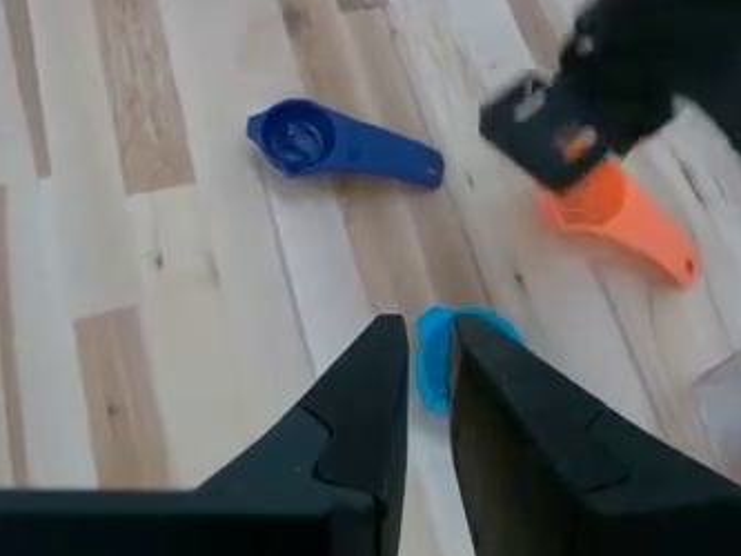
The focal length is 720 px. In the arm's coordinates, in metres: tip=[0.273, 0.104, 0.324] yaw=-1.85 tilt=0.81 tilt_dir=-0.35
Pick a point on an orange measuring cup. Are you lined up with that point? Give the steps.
Orange measuring cup: pixel (608, 210)
Where the gripper would land if lowered straight down: (333, 514)
Gap right in the picture ≈ 0.179 m
Gap up in the picture ≈ 0.190 m
Picture right, in the arm's axes = (cos(yaw), sin(yaw)) = (cos(-1.85), sin(-1.85)) = (-0.276, -0.961)
Picture up, in the arm's axes = (-sin(yaw), cos(yaw)) = (0.961, -0.276)
Move = gap right · picture right + gap up · picture up = 0.179 · (-0.276, -0.961) + 0.190 · (0.961, -0.276) = (0.133, -0.224) m
New position = tip + move = (0.273, 0.104) + (0.133, -0.224) = (0.406, -0.120) m
Distance to move = √(0.133² + (-0.224)²) = 0.261 m
Lined up (within 0.02 m)? 0.261 ≥ 0.02, so no
